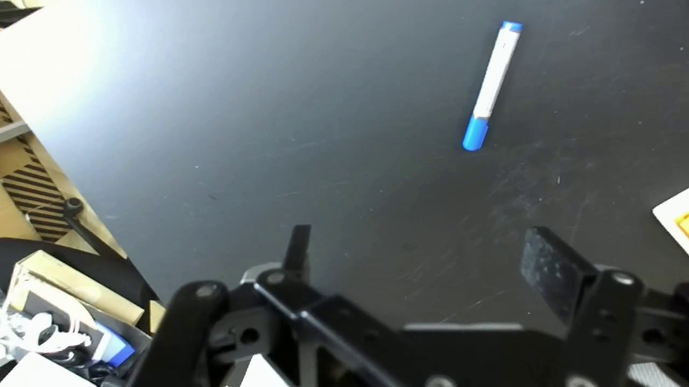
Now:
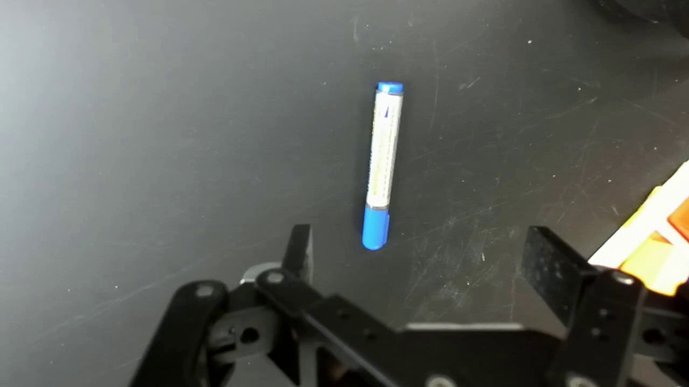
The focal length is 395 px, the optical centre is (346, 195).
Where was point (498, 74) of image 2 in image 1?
[605, 27]
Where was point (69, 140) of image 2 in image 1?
[292, 33]
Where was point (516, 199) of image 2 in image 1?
[599, 136]
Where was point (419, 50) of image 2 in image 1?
out of view
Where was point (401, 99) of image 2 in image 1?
[518, 35]
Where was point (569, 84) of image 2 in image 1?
[671, 43]
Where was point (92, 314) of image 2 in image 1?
[276, 153]
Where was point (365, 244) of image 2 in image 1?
[464, 145]
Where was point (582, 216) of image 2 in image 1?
[659, 165]
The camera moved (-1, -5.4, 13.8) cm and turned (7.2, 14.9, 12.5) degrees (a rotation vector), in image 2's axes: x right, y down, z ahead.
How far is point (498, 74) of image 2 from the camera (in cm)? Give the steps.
In image 1: (605, 27)
Lens distortion: small
With the camera's turn undone = (605, 27) rotated by (-7.2, -14.9, -12.5) degrees = (440, 64)
Shift in x = 440 - 498 = -58 px
Pixels from centre = 440 - 346 = 94 px
Depth = (focal length * move right - pixels from centre * move ahead) / shift = (395 * (-1) - 94 * 13.8) / (-58) = (-395 - 1297.2) / (-58) = -1692.2 / (-58) = 29.2 cm
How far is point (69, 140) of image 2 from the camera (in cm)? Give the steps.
In image 1: (292, 33)
Lens distortion: small
With the camera's turn undone = (292, 33) rotated by (-7.2, -14.9, -12.5) degrees = (155, 105)
Shift in x = 155 - 69 = 86 px
Pixels from centre = 155 - 346 = -191 px
Depth = (focal length * move right - pixels from centre * move ahead) / shift = (395 * (-1) - (-191) * 13.8) / 86 = (-395 - (-2635.8)) / 86 = 2240.8 / 86 = 26.1 cm
